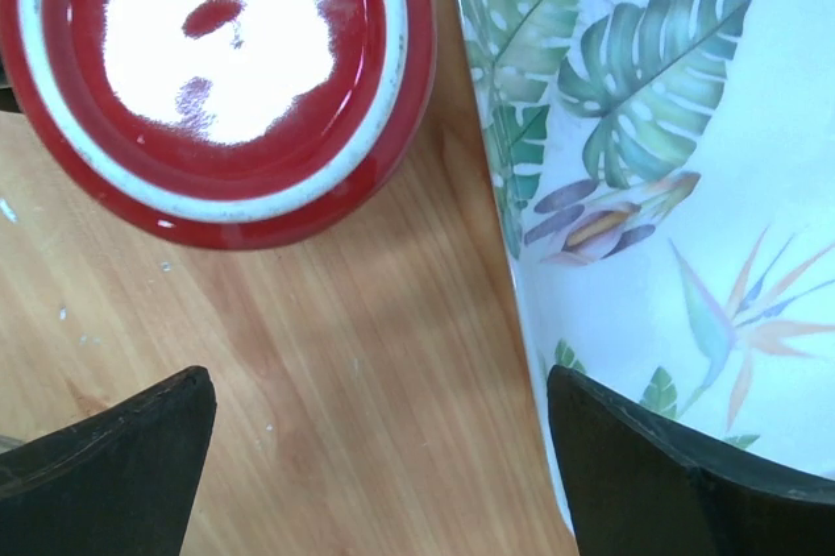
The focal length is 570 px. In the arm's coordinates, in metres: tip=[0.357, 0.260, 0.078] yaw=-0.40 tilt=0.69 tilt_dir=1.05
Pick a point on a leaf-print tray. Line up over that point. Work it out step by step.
Leaf-print tray: at (714, 131)
Going straight down, the gripper lands at: (350, 333)
Offset right in the image ≈ 0.123 m
Offset up in the image ≈ 0.071 m
Image right, in the arm's axes = (cos(yaw), sin(yaw)) = (cos(-0.40), sin(-0.40)) = (0.921, -0.389)
Image up, in the arm's axes = (-sin(yaw), cos(yaw)) = (0.389, 0.921)
Move = offset right · image right + offset up · image up = 0.123 · (0.921, -0.389) + 0.071 · (0.389, 0.921) = (0.141, 0.018) m
Target = tip + move = (0.357, 0.260) + (0.141, 0.018) = (0.498, 0.278) m
Length of the move = √(0.141² + 0.018²) = 0.142 m
Already lined up (within 0.02 m)? 0.142 ≥ 0.02, so no
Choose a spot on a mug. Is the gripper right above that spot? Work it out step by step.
Mug: at (221, 112)
Going straight down, the gripper lands at: (350, 333)
Offset right in the image ≈ -0.026 m
Offset up in the image ≈ 0.063 m
Image right, in the arm's axes = (cos(yaw), sin(yaw)) = (cos(-0.40), sin(-0.40)) = (0.921, -0.389)
Image up, in the arm's axes = (-sin(yaw), cos(yaw)) = (0.389, 0.921)
Move = offset right · image right + offset up · image up = -0.026 · (0.921, -0.389) + 0.063 · (0.389, 0.921) = (0.001, 0.068) m
Target = tip + move = (0.357, 0.260) + (0.001, 0.068) = (0.358, 0.328) m
Length of the move = √(0.001² + 0.068²) = 0.068 m
Lined up (within 0.02 m)? 0.068 ≥ 0.02, so no
